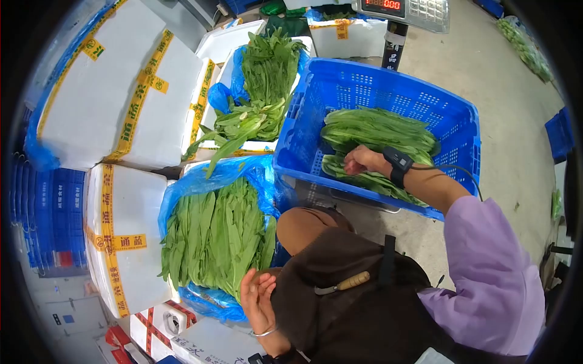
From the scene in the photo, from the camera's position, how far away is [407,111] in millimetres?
577

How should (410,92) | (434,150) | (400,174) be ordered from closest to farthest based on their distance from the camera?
1. (400,174)
2. (410,92)
3. (434,150)

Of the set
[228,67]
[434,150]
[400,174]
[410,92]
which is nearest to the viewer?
[400,174]

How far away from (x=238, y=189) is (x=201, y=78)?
2.101ft

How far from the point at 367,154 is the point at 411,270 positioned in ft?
1.036

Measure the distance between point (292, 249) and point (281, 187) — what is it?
23.9 cm

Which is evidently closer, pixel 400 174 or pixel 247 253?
pixel 400 174

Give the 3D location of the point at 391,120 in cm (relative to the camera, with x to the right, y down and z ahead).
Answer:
(37.2, -28.0, 60.6)

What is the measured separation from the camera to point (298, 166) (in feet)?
2.097

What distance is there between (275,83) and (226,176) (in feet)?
1.492

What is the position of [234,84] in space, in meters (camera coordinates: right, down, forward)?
(-0.302, -0.553, 0.793)

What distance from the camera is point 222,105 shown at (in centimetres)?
78.7

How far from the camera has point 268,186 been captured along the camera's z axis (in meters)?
0.606

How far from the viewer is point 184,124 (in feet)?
2.287

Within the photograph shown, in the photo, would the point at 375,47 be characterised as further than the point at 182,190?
Yes

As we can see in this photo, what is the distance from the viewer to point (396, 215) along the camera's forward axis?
0.776m

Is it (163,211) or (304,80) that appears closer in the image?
(304,80)

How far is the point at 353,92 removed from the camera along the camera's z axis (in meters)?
0.594

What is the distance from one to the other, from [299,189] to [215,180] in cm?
40.4

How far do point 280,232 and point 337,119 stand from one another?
50.2 cm

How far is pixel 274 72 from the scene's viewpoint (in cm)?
67.3

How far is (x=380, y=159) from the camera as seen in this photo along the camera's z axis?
16.11 inches

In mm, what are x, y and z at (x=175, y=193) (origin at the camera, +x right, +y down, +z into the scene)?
(-429, -2, 579)
